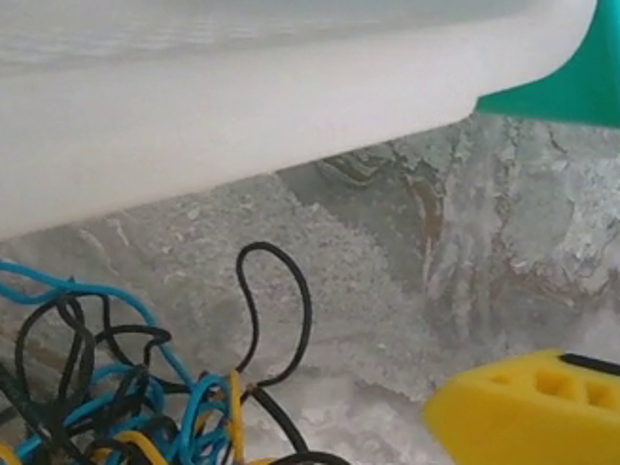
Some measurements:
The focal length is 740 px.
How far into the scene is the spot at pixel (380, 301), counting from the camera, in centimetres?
26.9 cm

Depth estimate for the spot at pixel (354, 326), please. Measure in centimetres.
26.0 cm

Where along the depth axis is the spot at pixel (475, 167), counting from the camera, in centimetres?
30.8 cm

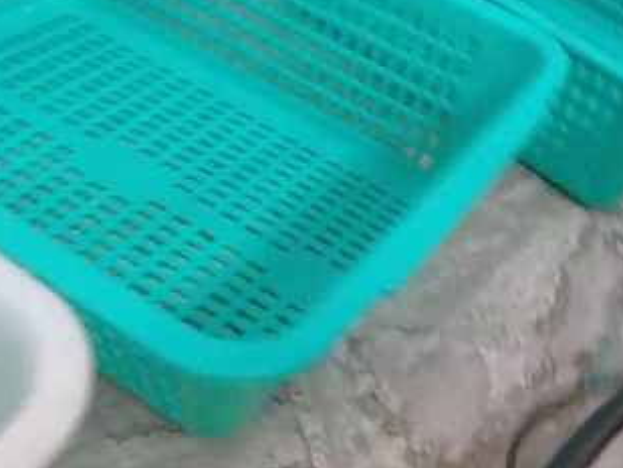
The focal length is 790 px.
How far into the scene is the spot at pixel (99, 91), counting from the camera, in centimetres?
46.3 cm

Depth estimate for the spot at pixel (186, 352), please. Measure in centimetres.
22.0 cm

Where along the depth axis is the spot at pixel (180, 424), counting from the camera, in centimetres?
31.3 cm

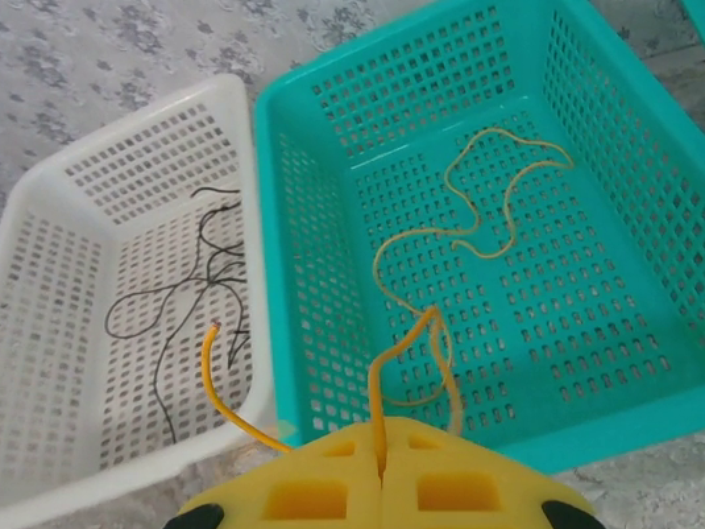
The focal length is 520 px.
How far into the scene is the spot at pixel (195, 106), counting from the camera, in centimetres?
49.1 cm

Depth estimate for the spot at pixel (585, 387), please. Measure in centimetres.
32.0 cm

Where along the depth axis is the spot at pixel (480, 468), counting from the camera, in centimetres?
7.2 cm

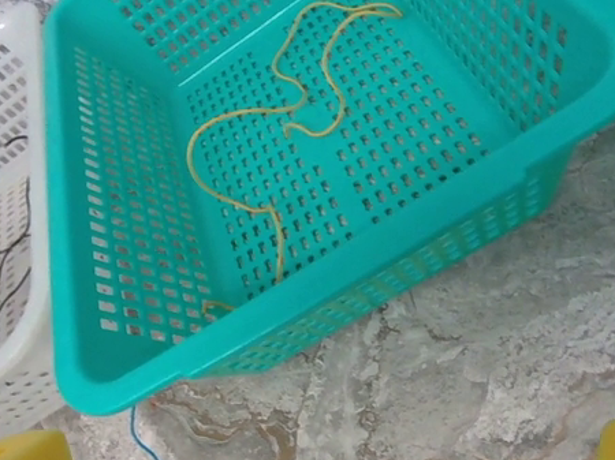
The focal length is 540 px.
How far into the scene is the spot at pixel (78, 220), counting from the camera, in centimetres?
28.2 cm

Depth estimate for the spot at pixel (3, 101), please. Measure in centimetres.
49.3 cm

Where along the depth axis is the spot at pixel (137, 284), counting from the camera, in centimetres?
28.4 cm

